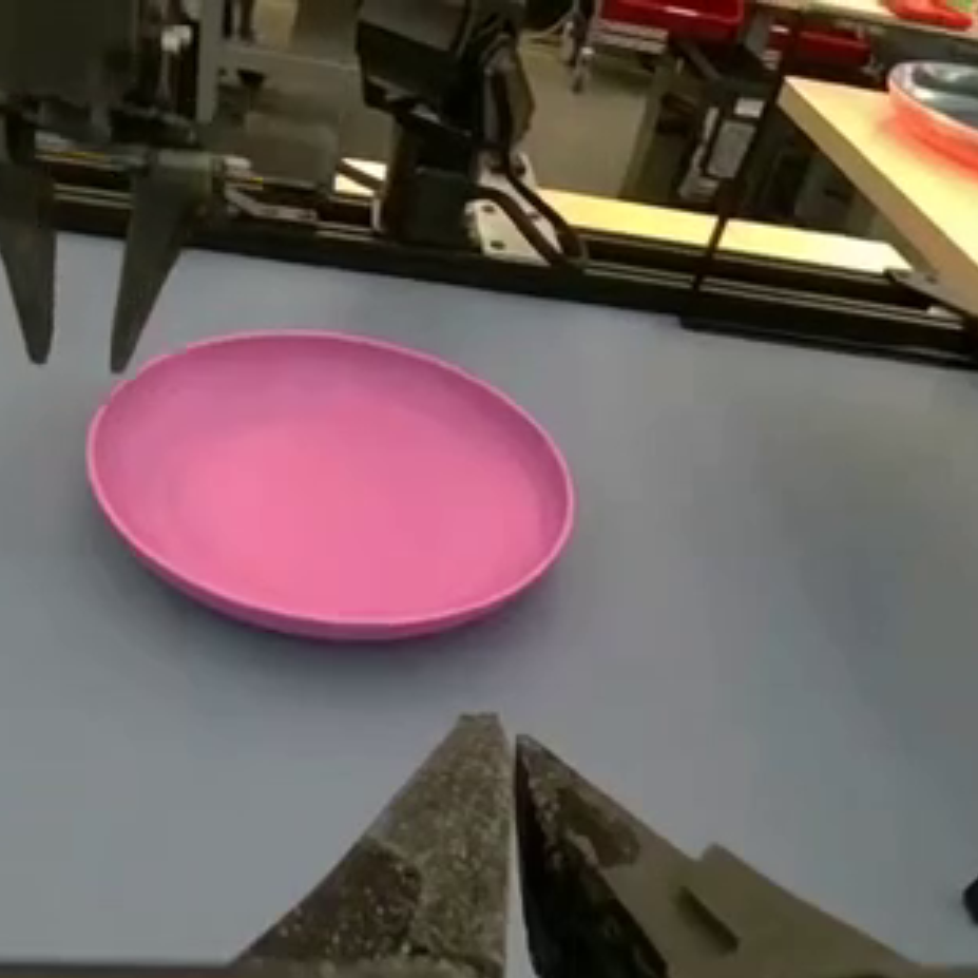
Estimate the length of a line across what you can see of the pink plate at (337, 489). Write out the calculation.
True size ≈ 19.0 cm
Edges: (93, 485), (571, 485)
Apparent size = 571 − 93 = 478 px
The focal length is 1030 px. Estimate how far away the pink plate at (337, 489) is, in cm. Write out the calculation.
Depth = focal length × true size ÷ apparent size = 1030 × 19.0 ÷ 478 = 40.9 cm
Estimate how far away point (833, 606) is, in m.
0.430
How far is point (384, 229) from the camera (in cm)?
60.2
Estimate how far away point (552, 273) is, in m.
0.606
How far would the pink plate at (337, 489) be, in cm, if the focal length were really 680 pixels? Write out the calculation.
Depth = focal length × true size ÷ apparent size = 680 × 19.0 ÷ 478 = 27.0 cm
